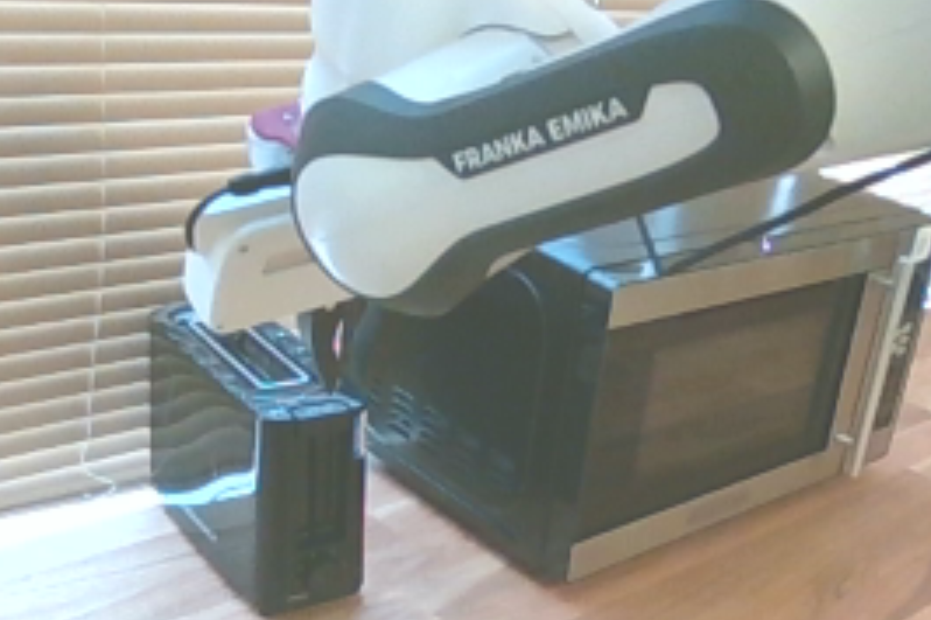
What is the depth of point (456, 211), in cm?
53.6
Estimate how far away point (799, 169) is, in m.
0.478
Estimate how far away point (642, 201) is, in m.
0.494
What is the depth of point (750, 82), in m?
0.450
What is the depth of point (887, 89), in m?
0.452
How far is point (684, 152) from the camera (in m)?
0.476
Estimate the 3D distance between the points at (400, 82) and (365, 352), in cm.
31.1
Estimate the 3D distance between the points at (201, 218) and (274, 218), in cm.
3.5
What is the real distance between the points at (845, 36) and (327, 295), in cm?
39.9
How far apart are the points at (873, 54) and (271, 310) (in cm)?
40.6
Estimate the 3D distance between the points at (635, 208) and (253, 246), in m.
0.279
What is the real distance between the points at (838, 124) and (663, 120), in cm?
5.8
